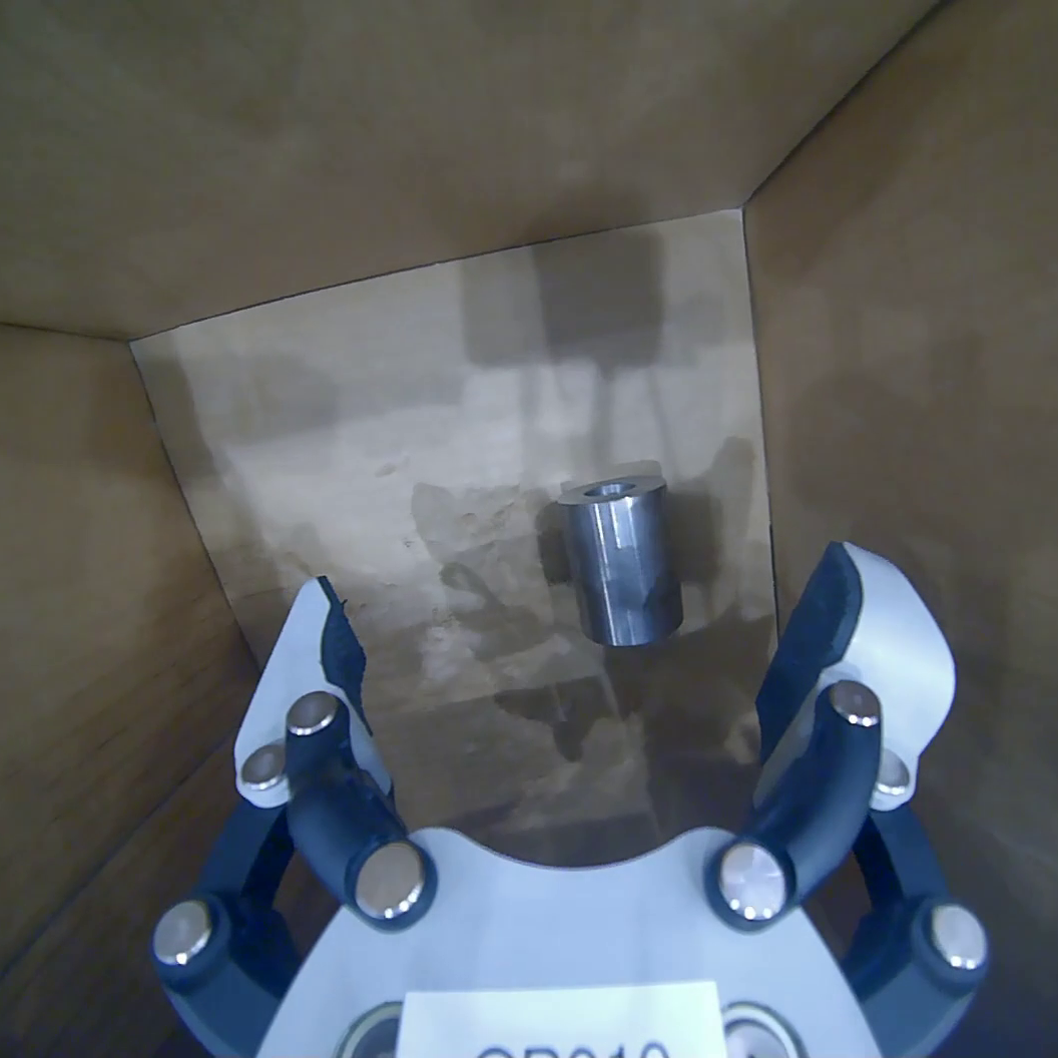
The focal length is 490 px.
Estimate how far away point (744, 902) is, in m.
0.053
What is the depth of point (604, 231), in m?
0.166
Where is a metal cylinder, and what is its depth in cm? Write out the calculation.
Position in the image: (617, 563)
Edges: (609, 479), (638, 645)
Span in pixels = sqrt((638 - 609)^2 + (645 - 479)^2) = 169 px
Real span: about 5.9 cm
Distance from the camera = focal length * real span / span in pixels = 490 * 5.9 / 169 = 17.1 cm
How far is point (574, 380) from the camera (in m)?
0.178
